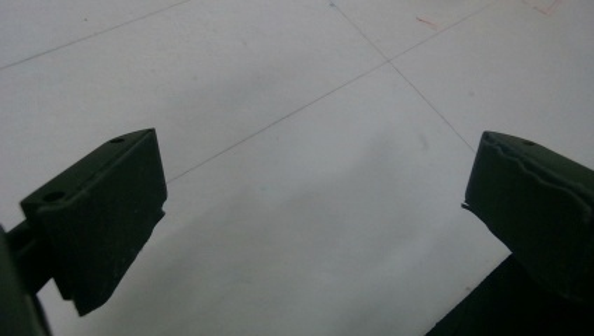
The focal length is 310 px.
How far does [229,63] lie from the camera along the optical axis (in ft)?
0.51

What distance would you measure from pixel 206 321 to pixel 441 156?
0.12 m

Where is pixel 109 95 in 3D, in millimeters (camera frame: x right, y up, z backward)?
(-87, 34, -141)

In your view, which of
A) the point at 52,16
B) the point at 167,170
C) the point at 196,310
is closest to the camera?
the point at 196,310

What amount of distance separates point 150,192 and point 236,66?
95mm

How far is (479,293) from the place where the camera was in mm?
120

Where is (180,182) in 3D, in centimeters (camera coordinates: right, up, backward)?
(-4.9, -0.6, -12.7)

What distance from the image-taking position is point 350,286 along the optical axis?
11.7 centimetres

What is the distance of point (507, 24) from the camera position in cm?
18.4

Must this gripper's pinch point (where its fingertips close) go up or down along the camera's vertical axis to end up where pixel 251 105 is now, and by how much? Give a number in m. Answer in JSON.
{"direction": "up", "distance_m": 0.025}

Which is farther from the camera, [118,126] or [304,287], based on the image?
[118,126]

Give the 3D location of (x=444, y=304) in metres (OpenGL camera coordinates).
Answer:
(0.057, -0.053, -0.117)

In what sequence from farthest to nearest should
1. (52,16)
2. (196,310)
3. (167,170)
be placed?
(52,16) → (167,170) → (196,310)

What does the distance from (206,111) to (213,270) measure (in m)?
0.07

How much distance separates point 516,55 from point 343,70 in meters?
0.10

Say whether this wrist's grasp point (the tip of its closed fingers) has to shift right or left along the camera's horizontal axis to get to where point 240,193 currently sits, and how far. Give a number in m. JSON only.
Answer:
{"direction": "left", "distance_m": 0.029}

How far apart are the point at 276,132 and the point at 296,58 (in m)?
0.05

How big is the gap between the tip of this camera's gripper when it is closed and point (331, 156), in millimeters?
32

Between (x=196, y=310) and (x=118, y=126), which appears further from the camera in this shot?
(x=118, y=126)

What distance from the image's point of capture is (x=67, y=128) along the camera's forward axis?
13.3 centimetres

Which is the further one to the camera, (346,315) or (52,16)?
(52,16)

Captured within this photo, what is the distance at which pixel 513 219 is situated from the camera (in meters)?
0.07

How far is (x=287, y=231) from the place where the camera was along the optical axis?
12.3 centimetres

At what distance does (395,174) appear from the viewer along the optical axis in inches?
5.42

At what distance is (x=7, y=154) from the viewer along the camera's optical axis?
0.12 metres

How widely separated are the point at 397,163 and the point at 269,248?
0.227 feet

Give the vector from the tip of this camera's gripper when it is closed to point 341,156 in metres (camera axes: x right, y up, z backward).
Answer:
(0.015, 0.001, -0.031)
